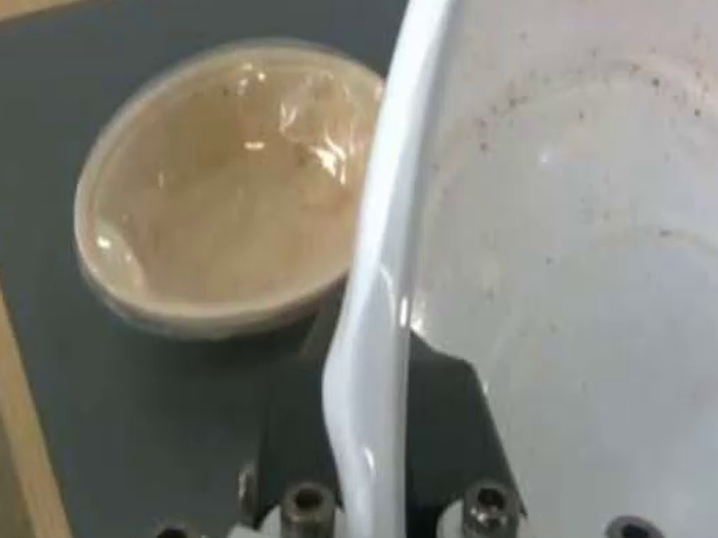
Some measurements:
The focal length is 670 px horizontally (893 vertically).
**Question:** How far into the scene is the point at (201, 356), counting from the camera?
Options: 80.0 centimetres | 39.8 centimetres | 19.8 centimetres
**Answer:** 39.8 centimetres

**Question:** Which one's further back, the point at (617, 56) or the point at (65, 482)?
Options: the point at (65, 482) | the point at (617, 56)
**Answer:** the point at (65, 482)

**Question:** Verify: the point at (253, 310) has smaller depth from the camera than the point at (262, 191).
Options: Yes | No
**Answer:** Yes

**Question:** Could you estimate how far the point at (703, 400) is from the camera?
Options: 31.4 centimetres | 53.6 centimetres | 10.7 centimetres | 18.4 centimetres
**Answer:** 18.4 centimetres

**Question:** Can you tell how far the point at (663, 485) is from the camera?
Options: 93.1 centimetres | 18.0 centimetres | 31.1 centimetres | 53.8 centimetres
**Answer:** 18.0 centimetres

**Question:** Please estimate how far the point at (253, 310) lies from the point at (201, 356).
Options: 4.0 centimetres | 7.7 centimetres | 14.7 centimetres
**Answer:** 7.7 centimetres

